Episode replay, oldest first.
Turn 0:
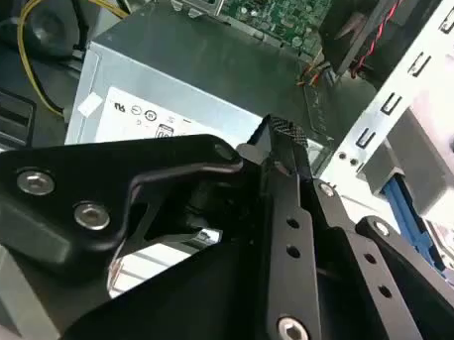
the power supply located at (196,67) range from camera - 9.0 inches
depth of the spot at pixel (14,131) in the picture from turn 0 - 9.3 inches
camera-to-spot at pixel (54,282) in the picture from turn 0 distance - 2.8 inches
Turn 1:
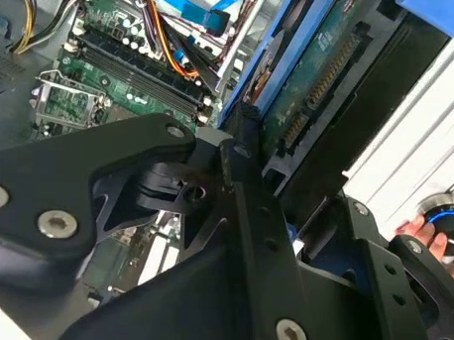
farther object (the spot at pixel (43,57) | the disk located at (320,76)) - the spot at pixel (43,57)
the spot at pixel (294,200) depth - 5.0 inches
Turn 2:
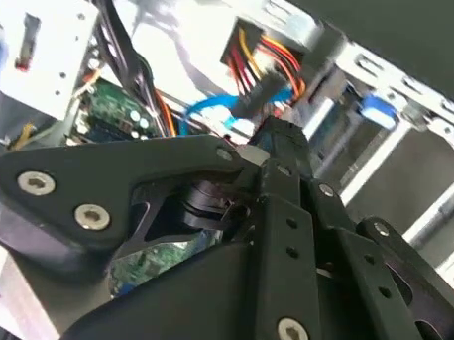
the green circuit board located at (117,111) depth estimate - 14.1 inches
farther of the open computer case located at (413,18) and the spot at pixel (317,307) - the open computer case located at (413,18)
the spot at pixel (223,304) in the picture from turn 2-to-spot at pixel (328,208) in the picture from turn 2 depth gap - 1.8 inches
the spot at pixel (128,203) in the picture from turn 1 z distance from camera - 4.1 inches
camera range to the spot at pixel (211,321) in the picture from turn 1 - 2.7 inches
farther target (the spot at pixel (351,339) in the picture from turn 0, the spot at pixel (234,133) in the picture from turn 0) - the spot at pixel (234,133) in the picture from turn 0
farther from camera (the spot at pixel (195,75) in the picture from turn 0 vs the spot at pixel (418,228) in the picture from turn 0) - the spot at pixel (418,228) in the picture from turn 0
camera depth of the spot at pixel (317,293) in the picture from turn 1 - 3.2 inches
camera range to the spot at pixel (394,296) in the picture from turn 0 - 3.2 inches
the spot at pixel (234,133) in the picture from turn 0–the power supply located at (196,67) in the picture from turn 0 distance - 1.8 inches
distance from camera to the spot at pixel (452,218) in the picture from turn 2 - 7.8 inches
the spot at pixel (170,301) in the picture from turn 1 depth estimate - 2.7 inches
